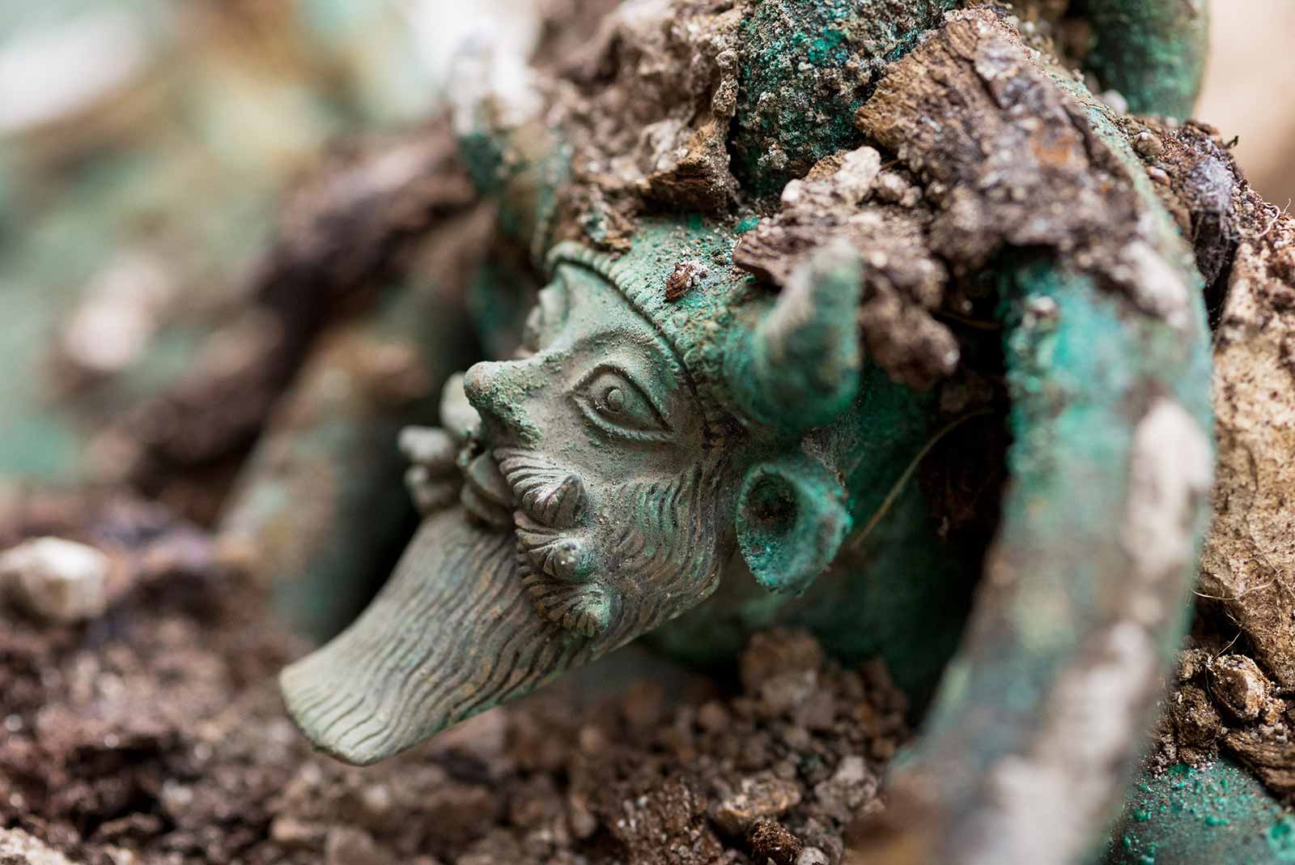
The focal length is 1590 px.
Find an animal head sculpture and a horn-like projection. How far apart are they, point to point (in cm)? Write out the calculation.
Animal head sculpture: pixel (602, 483), depth ≈ 17.9 cm
Horn-like projection: pixel (802, 347), depth ≈ 15.7 cm
Difference in the image plane ≈ 2.5 cm
Depth difference = 17.9 - 15.7 = 2.2 cm
Total distance = √(difference in the image plane² + depth difference²) = √(2.5² + 2.2²) = 3.3 cm
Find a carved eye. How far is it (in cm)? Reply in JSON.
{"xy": [619, 406], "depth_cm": 17.9}
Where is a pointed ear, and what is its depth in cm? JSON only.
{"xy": [790, 522], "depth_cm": 17.3}
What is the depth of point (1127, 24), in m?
0.209
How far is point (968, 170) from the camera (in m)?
0.167
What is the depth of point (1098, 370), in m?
0.154
